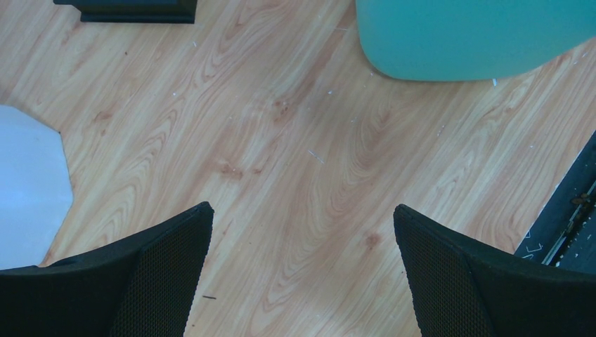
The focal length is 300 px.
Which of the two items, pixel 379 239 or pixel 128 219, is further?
pixel 128 219

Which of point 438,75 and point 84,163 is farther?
point 84,163

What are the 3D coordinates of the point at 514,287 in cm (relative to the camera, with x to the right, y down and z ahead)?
(4.6, 2.5, 6.5)

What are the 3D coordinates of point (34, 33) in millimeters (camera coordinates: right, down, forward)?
(-356, -183, 397)

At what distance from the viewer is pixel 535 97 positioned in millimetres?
294

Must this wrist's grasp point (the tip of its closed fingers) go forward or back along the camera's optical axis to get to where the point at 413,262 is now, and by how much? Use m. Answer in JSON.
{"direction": "back", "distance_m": 0.026}

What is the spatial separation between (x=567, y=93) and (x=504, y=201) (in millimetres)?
122

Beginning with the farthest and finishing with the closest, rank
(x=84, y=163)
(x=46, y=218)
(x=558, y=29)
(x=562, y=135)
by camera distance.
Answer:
(x=84, y=163), (x=46, y=218), (x=562, y=135), (x=558, y=29)

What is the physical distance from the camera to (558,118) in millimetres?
289

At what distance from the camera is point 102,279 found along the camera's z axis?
2.74 inches

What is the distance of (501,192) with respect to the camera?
29.1 cm

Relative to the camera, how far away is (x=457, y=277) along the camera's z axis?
0.09 meters

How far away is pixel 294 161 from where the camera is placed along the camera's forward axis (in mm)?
326

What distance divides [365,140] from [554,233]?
19.9 cm

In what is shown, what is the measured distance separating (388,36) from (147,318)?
0.27 meters

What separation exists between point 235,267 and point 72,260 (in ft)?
0.85

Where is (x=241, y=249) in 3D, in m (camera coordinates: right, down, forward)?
(-0.067, 0.084, 0.326)

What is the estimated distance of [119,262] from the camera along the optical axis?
7.7 centimetres

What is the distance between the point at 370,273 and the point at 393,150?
0.13 metres

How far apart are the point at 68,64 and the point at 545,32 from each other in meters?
0.51

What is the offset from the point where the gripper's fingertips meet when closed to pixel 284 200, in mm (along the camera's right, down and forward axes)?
(-19, 12, 175)

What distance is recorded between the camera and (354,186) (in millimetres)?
314

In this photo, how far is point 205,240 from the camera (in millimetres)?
142

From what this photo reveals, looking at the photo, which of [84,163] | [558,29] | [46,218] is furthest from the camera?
[84,163]

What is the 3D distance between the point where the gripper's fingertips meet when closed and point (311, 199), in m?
0.17

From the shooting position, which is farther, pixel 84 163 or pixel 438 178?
pixel 84 163

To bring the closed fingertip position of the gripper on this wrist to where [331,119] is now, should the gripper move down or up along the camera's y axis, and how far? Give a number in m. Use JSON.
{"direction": "up", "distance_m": 0.074}
